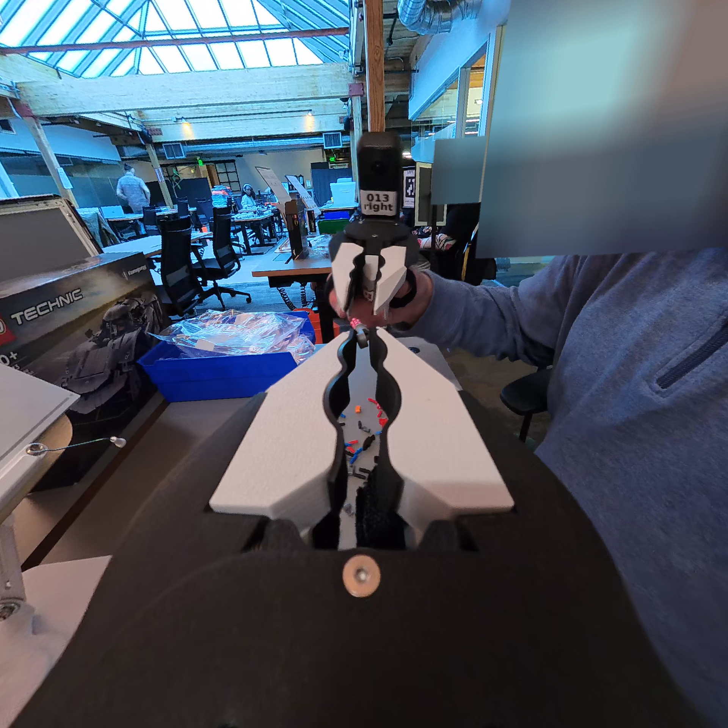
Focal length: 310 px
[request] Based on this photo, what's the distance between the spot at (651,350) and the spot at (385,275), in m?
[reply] Just about 0.249 m.
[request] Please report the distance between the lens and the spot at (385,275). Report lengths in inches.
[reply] Looks like 10.6 in.
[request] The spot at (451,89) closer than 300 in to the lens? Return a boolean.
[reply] true
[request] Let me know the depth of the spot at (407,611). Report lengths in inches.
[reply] Approximately 1.8 in.
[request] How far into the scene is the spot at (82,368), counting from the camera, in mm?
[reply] That's 470 mm.
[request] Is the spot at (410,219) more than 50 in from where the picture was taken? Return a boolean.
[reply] true
